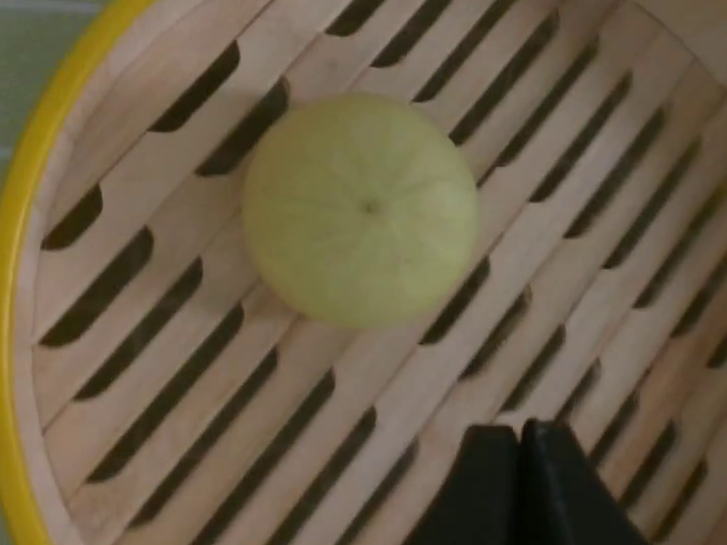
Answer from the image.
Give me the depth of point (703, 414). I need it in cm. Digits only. 25.8
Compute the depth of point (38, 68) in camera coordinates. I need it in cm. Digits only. 26.2
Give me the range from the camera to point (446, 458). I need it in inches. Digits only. 9.6
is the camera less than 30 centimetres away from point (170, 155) yes
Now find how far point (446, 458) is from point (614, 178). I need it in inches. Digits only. 3.7
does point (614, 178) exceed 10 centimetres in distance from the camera yes
